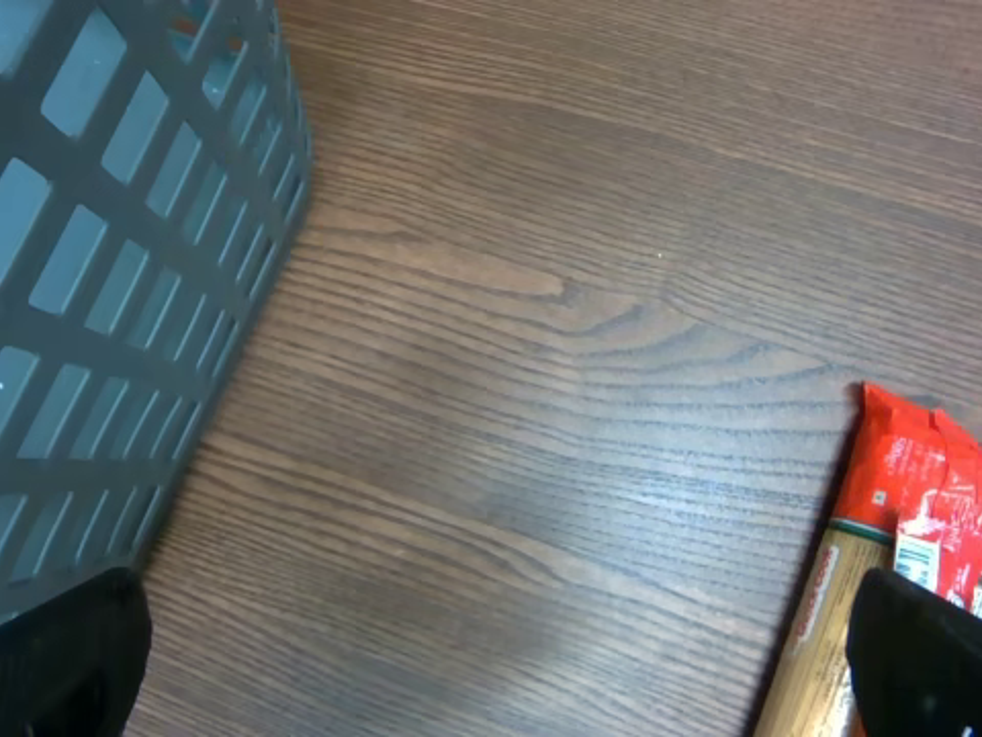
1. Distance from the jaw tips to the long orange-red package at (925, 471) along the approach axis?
about 15.8 centimetres
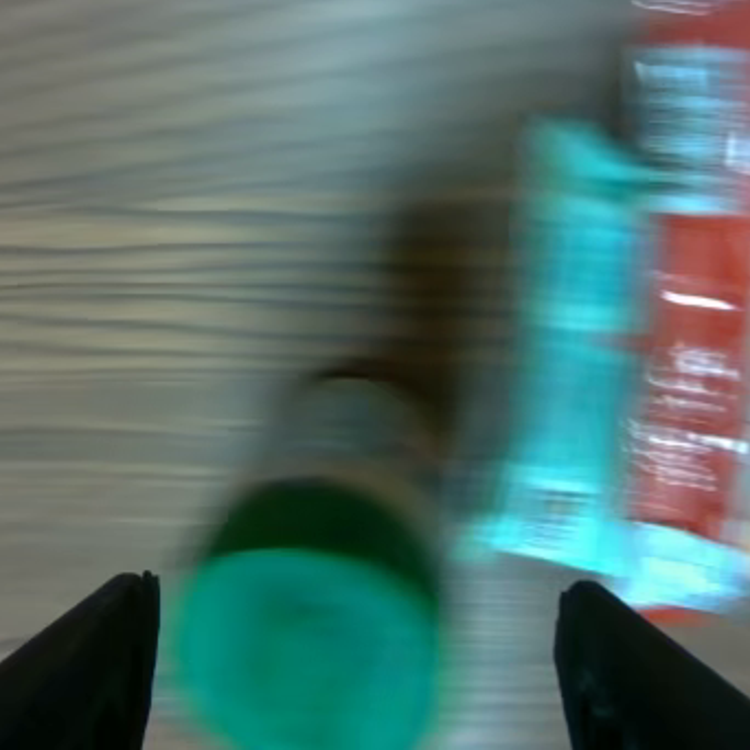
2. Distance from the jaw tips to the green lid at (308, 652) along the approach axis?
about 3.3 centimetres
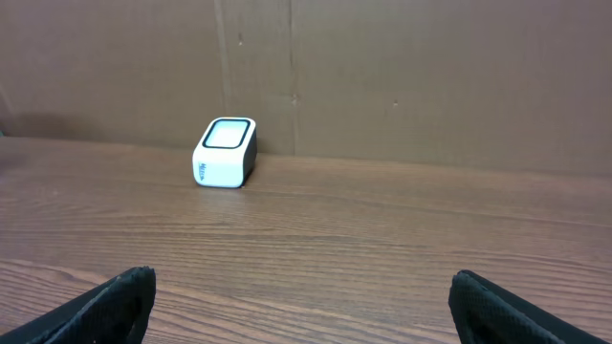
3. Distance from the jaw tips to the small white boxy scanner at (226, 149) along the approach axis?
about 41.5 centimetres
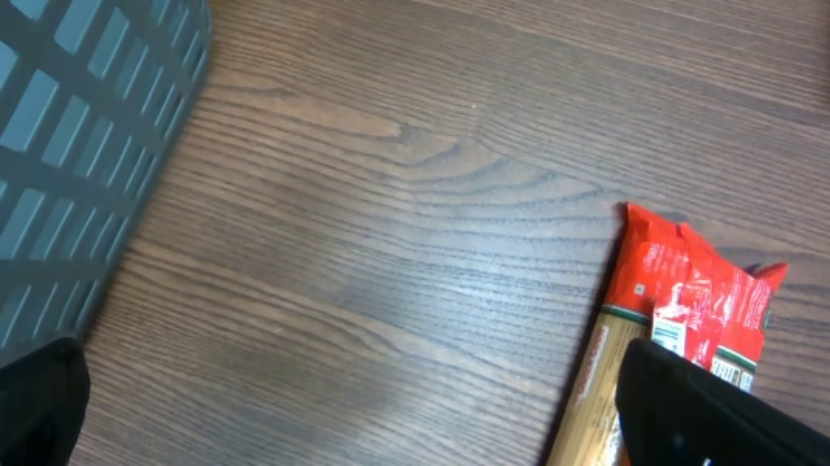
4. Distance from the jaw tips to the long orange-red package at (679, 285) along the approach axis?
about 15.1 centimetres
